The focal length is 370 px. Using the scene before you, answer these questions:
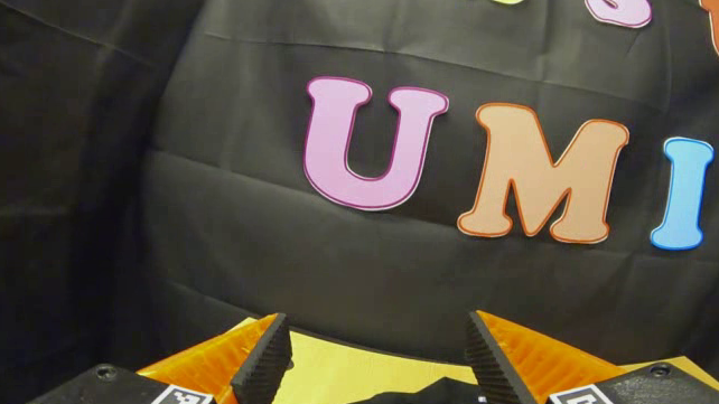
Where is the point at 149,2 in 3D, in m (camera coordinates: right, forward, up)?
(-0.530, 0.619, 0.515)

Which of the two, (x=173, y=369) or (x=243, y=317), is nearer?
(x=173, y=369)

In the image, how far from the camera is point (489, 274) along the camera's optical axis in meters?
0.684

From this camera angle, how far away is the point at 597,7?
557 mm

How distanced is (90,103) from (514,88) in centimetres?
89.2

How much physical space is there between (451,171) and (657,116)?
1.671 feet

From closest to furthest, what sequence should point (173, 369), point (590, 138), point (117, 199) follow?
point (173, 369)
point (590, 138)
point (117, 199)

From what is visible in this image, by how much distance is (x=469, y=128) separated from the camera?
656mm

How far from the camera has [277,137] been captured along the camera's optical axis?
2.524 feet

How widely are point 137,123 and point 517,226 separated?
0.914 meters

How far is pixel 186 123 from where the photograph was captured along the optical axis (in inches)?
31.63

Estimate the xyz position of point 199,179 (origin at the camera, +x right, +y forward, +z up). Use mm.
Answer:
(-381, 786, 48)

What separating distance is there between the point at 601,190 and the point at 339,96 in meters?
0.603

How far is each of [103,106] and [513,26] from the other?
92.6 centimetres

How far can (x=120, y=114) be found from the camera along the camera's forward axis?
0.671 metres

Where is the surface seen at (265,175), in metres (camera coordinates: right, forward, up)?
(-0.207, 0.764, 0.063)

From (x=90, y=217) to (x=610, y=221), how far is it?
44.46 inches

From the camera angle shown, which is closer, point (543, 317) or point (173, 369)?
point (173, 369)

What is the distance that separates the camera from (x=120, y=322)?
0.759 m

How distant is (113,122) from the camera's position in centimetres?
65.7

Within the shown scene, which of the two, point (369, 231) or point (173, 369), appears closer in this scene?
point (173, 369)

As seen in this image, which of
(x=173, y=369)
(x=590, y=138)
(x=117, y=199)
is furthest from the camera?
(x=117, y=199)

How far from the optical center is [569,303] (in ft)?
2.066
